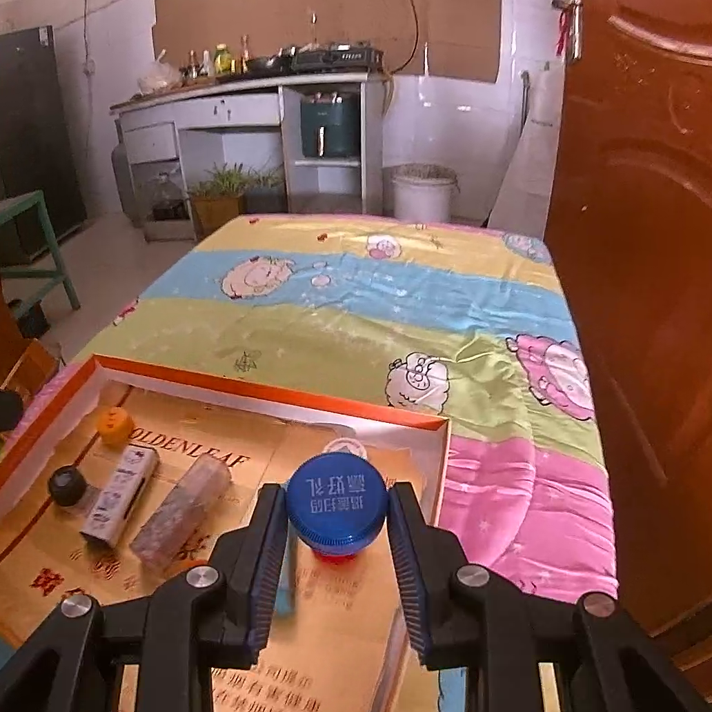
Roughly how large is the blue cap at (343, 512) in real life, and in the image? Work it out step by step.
True size: about 3.0 cm
Edges: (312, 458), (364, 547)
Apparent size = sqrt((364 - 312)^2 + (547 - 458)^2) = 103 px
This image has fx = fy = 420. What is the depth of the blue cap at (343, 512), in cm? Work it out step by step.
Depth = focal length * true size / apparent size = 420 * 3.0 / 103 = 12.2 cm
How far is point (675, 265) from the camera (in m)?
0.449
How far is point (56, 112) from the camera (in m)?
1.775
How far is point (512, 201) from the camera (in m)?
1.291
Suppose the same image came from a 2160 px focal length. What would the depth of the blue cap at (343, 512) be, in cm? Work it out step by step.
Depth = focal length * true size / apparent size = 2160 * 3.0 / 103 = 62.9 cm
